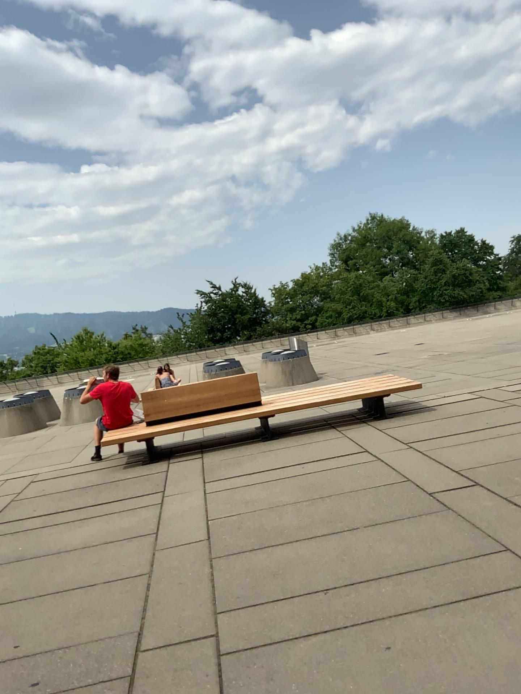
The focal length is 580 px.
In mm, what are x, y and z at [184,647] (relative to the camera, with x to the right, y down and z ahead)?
(-372, 1466, 2785)

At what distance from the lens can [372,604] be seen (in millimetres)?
2910

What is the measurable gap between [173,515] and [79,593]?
4.16 ft

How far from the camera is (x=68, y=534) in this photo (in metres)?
4.68

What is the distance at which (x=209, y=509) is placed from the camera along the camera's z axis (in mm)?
4777

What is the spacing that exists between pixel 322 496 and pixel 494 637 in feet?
7.39

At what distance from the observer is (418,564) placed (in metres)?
3.27

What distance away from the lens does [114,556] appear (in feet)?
13.4

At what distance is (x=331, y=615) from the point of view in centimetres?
287

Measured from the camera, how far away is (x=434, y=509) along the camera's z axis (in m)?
4.02

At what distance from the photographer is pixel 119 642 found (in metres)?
2.93

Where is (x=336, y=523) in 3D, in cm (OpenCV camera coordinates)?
(53, 126, 405)

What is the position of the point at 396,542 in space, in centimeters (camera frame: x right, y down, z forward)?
(84, 123, 360)

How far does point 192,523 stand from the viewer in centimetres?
451
